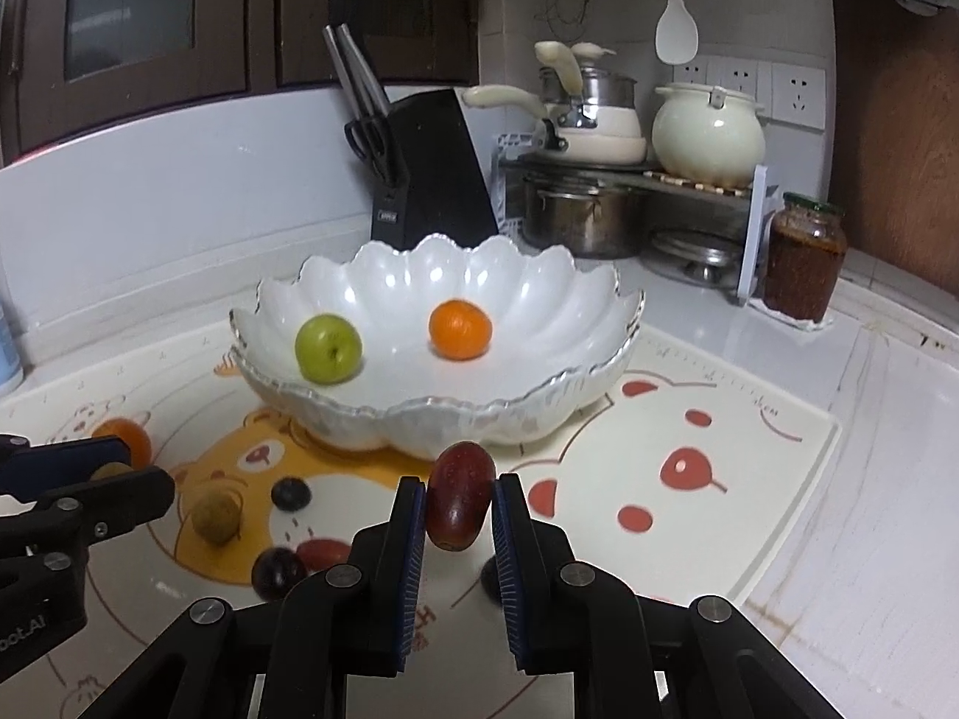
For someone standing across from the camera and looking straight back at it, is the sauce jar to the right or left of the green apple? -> Left.
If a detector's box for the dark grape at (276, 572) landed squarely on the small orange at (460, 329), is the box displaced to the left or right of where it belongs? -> Right.
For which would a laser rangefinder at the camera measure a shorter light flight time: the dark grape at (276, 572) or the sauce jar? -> The dark grape.
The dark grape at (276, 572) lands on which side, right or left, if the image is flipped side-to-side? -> Right.
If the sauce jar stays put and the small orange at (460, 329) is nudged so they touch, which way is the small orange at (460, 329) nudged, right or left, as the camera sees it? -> Right.
